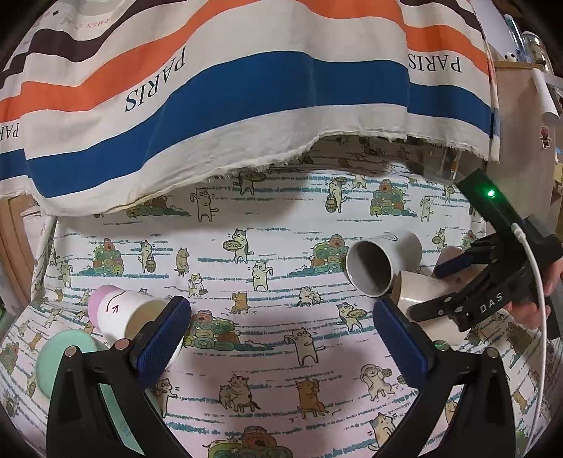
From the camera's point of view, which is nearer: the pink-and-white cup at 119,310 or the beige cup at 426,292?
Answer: The pink-and-white cup is the nearer one.
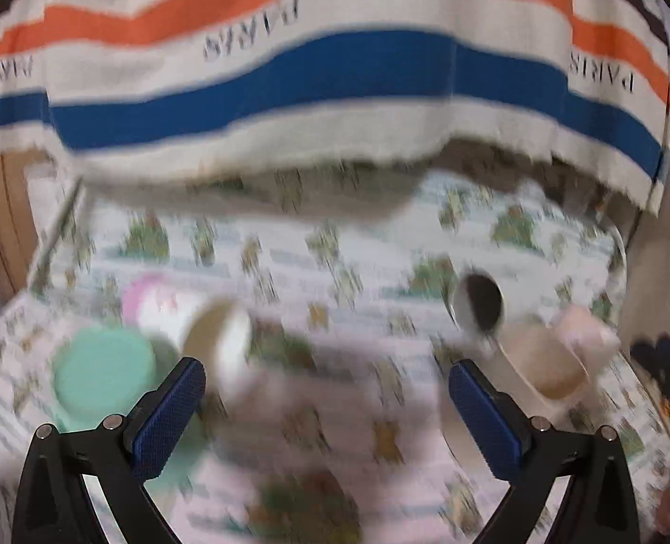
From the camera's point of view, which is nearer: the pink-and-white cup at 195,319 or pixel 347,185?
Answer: The pink-and-white cup at 195,319 is the nearer one.
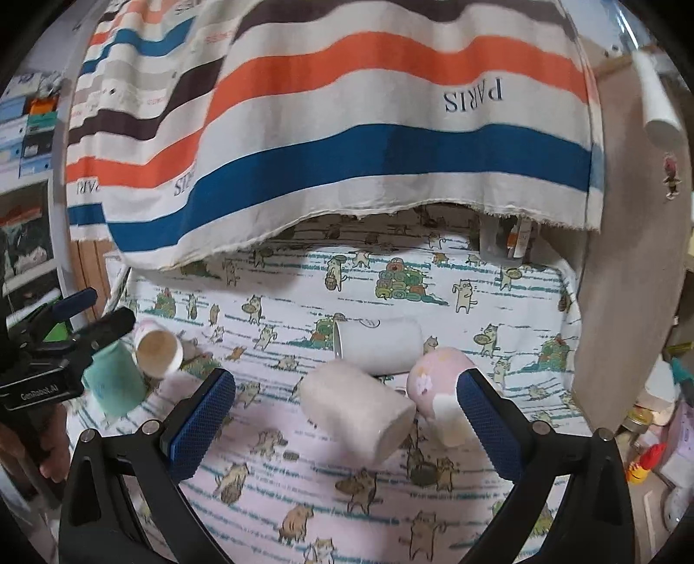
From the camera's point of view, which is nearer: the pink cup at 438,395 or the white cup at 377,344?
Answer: The pink cup is the nearer one.
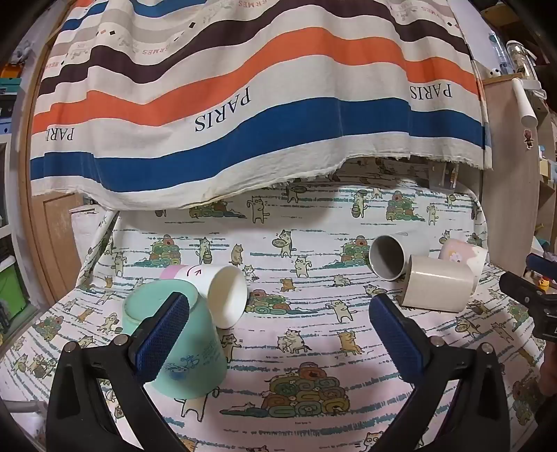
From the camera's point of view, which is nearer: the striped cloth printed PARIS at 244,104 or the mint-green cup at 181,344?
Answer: The mint-green cup is the nearer one.
